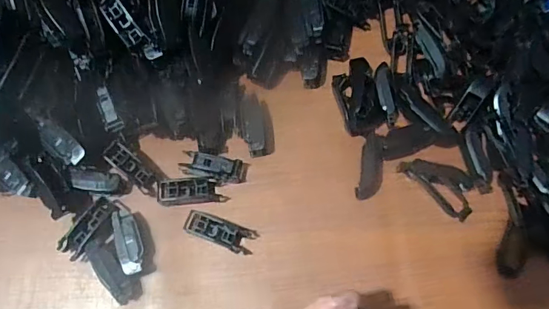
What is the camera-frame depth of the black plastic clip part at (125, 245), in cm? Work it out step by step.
Edges: (120, 207), (135, 274)
Real size parallel to the image plane ≈ 5.0 cm
Size in the image = sqrt((135 - 120)^2 + (274 - 207)^2) = 69 px
Focal length ≈ 440 px
Distance from the camera = focal length * real size / size in the image = 440 * 5.0 / 69 = 31.9 cm
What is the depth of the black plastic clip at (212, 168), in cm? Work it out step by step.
Edges: (178, 163), (246, 176)
Real size parallel to the image plane ≈ 5.4 cm
Size in the image = sqrt((246 - 178)^2 + (176 - 163)^2) = 69 px
Distance from the camera = focal length * real size / size in the image = 440 * 5.4 / 69 = 34.4 cm
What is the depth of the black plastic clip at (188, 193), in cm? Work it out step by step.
Edges: (157, 201), (226, 196)
Real size parallel to the image plane ≈ 5.3 cm
Size in the image = sqrt((226 - 157)^2 + (201 - 196)^2) = 69 px
Distance from the camera = focal length * real size / size in the image = 440 * 5.3 / 69 = 33.8 cm
